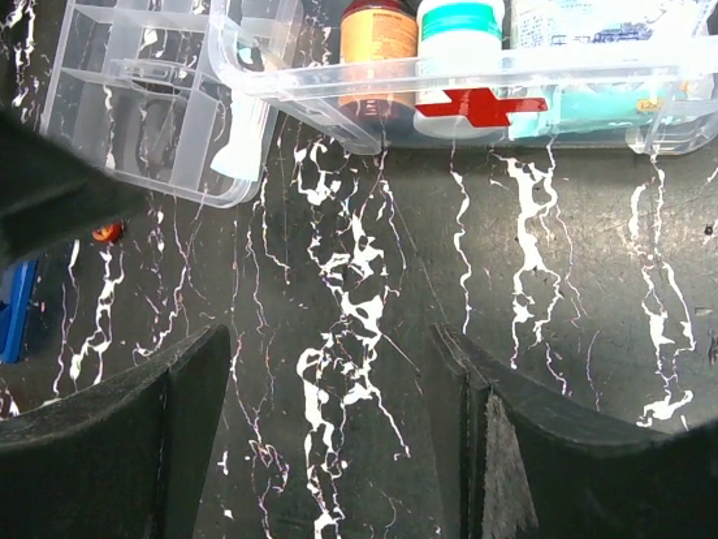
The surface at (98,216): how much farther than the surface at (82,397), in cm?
15.1
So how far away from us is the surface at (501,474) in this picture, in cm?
8.0
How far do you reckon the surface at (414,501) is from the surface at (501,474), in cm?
24.0
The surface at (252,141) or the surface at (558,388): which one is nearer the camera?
surface at (558,388)
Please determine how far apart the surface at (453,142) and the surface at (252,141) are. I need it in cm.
12.4
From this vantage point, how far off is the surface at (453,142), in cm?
29.2
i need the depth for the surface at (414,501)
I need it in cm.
29.6
